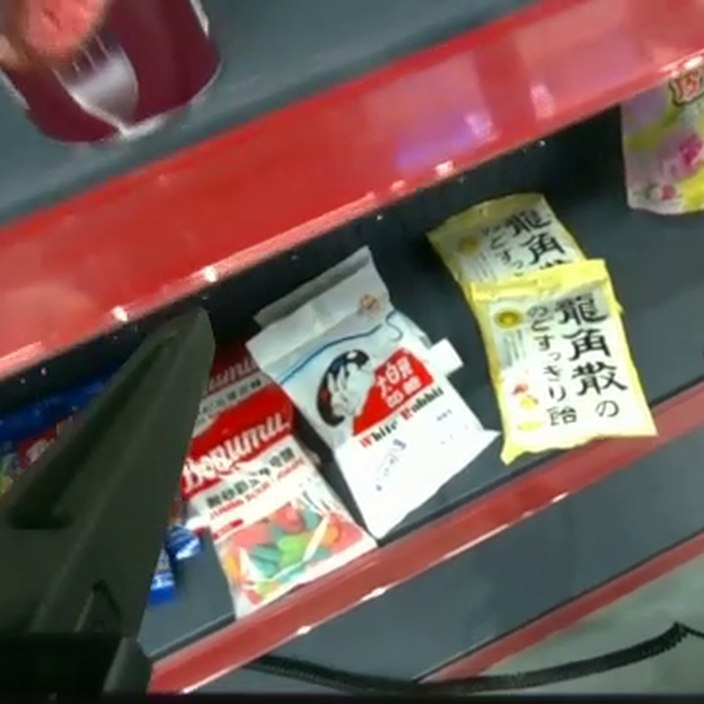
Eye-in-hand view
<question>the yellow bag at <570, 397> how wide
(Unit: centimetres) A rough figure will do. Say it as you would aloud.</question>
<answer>Twelve centimetres</answer>
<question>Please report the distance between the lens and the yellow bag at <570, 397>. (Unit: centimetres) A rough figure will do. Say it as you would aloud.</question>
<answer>Fifty-six centimetres</answer>
